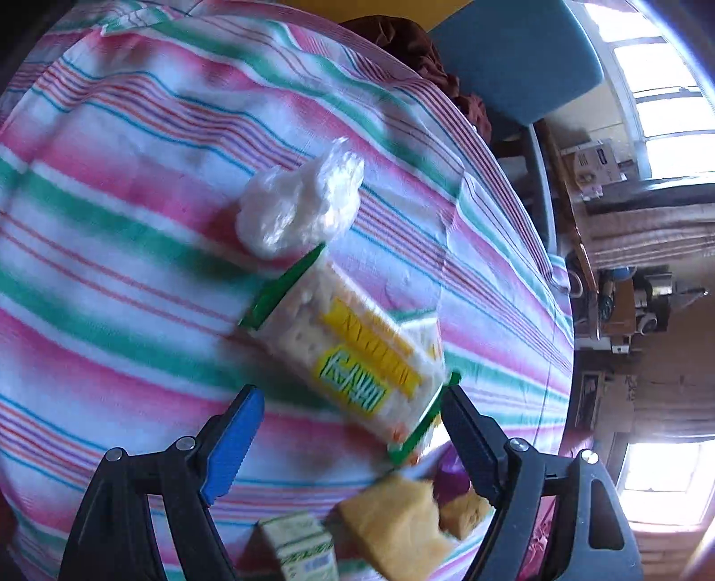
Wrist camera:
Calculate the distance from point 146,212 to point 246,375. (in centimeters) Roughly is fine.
9 centimetres.

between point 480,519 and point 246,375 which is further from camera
Point 480,519.

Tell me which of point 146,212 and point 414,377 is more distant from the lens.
Point 414,377.

